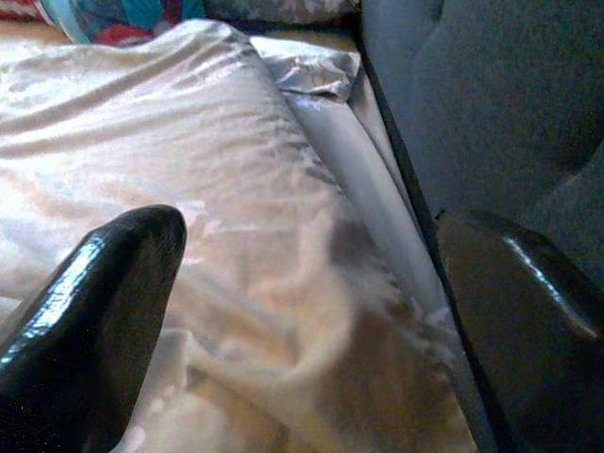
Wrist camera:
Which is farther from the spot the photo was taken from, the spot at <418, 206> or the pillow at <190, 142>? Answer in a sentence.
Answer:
From the camera's viewpoint, the farther of the spot at <418, 206> and the pillow at <190, 142> is the spot at <418, 206>.
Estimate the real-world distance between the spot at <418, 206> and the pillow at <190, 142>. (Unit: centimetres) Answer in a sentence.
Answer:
A straight line from the spot at <418, 206> to the pillow at <190, 142> would be 25 cm long.
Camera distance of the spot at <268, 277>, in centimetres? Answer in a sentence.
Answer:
The spot at <268, 277> has a depth from the camera of 20 cm.
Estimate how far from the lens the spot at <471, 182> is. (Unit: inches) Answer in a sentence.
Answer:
From where the picture was taken, the spot at <471, 182> is about 11 in away.
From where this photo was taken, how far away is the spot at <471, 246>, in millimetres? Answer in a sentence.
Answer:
The spot at <471, 246> lies at roughly 86 mm from the camera.
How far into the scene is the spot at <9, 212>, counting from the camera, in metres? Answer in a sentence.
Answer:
The spot at <9, 212> appears at a camera distance of 0.26 m.
